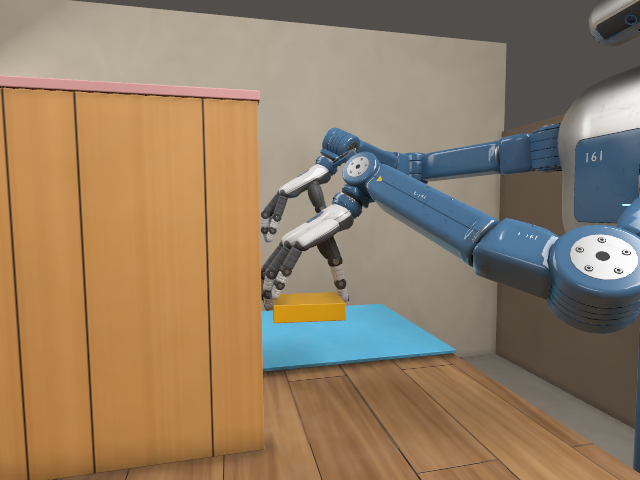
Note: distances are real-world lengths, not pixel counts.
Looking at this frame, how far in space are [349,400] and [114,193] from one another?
0.546 metres

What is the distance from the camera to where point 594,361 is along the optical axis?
2.096 m

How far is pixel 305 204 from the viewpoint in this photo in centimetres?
249.1

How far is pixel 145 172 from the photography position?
1.754ft

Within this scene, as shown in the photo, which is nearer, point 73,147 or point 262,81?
point 73,147

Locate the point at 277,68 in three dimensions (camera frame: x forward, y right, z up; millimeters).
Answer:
(2391, -258, 1041)

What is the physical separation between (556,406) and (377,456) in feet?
6.635

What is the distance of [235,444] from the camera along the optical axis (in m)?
0.590

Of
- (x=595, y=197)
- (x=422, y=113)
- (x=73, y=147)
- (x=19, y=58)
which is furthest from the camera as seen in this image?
(x=422, y=113)

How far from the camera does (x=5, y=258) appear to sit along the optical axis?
50.5 centimetres

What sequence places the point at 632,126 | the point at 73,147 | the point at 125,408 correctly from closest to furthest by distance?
the point at 73,147, the point at 125,408, the point at 632,126

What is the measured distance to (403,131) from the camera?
2601 mm

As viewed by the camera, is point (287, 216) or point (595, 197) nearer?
point (595, 197)

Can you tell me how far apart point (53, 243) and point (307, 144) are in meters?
2.059

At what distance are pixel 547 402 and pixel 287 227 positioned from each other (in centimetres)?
177.5

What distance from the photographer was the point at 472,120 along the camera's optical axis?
2.707 m

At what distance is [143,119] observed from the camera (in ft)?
1.736

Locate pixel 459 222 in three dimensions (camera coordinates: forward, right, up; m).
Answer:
(0.618, 0.219, 0.027)

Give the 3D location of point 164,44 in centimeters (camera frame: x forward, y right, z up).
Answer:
(224.2, -88.5, 111.3)

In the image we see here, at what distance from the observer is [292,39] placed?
2.398 metres

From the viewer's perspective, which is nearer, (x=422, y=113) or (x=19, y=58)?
(x=19, y=58)

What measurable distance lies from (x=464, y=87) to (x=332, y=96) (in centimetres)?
93.3

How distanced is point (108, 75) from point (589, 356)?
305.1 centimetres
